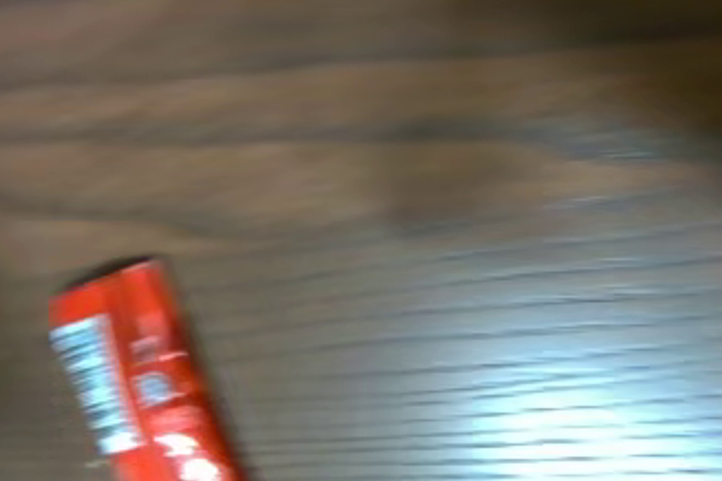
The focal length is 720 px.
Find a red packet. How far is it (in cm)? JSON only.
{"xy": [122, 343], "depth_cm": 16.9}
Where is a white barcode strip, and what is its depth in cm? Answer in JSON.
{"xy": [78, 338], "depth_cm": 17.2}
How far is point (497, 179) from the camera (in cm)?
13.8
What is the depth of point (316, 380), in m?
0.164
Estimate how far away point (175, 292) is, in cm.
16.8
